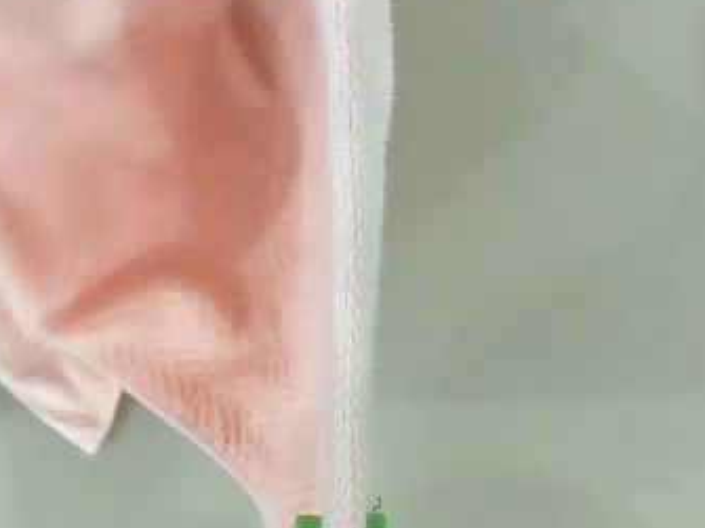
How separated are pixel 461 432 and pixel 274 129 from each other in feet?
0.735

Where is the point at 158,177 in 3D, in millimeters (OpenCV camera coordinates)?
(-106, -49, 409)

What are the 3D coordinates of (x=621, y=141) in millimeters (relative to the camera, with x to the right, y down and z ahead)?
(168, -79, 455)

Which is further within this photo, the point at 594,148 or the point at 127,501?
the point at 127,501

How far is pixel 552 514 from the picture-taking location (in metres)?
0.481

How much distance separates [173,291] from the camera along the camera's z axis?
0.417 metres

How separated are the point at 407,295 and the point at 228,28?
7.76 inches

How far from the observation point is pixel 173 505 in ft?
1.651

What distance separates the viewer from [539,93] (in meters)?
0.457

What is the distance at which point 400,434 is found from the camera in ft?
1.589

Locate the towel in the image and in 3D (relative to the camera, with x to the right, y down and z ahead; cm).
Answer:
(203, 175), at (-8.4, -5.1, 42.6)

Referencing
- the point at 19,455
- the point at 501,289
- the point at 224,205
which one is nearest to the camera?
the point at 224,205

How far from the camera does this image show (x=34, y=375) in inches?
18.53

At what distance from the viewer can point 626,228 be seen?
1.509 ft

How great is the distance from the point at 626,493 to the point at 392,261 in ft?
0.727

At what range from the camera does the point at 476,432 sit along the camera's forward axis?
1.575 feet

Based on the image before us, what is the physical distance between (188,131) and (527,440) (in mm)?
285

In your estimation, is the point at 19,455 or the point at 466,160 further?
the point at 19,455
